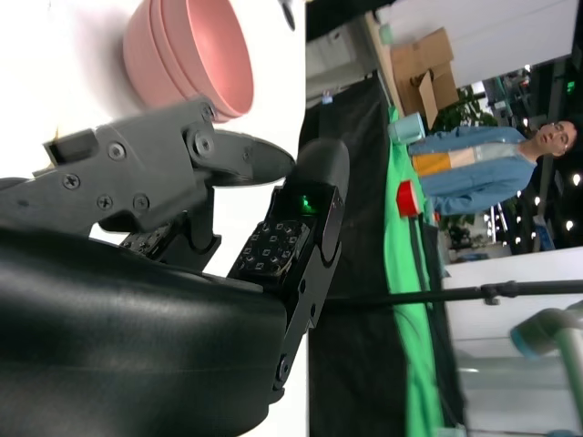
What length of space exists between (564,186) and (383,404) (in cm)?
504.3

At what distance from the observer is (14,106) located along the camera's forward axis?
0.750 feet

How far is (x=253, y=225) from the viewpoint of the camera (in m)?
0.486

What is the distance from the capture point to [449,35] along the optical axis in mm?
2050

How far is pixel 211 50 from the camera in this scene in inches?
14.54

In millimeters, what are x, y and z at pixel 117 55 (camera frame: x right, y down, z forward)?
(-160, -151, 324)

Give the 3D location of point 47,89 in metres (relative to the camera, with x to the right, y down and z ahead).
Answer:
(-0.176, -0.094, 0.254)

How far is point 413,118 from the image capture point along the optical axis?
1.053 meters

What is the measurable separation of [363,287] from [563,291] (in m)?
0.400

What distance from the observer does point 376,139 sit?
1.056 metres

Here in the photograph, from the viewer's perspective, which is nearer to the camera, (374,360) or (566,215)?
(374,360)

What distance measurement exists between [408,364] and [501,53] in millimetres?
2137

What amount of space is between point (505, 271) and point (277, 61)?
1874 millimetres

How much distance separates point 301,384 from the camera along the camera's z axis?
0.516 m

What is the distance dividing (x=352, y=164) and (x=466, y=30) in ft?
5.141

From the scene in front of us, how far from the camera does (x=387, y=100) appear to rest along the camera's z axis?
1.171 meters

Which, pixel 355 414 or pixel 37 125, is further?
pixel 355 414

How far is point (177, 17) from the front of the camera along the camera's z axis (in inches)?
10.38

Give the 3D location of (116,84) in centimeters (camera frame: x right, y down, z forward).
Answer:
(-15.7, -12.1, 31.4)

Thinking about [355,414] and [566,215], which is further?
[566,215]

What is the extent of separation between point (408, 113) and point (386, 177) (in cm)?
129.3

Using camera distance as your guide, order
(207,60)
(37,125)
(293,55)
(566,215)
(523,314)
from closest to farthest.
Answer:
(37,125) < (207,60) < (293,55) < (523,314) < (566,215)

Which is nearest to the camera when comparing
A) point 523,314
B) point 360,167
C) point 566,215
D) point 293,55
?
point 293,55
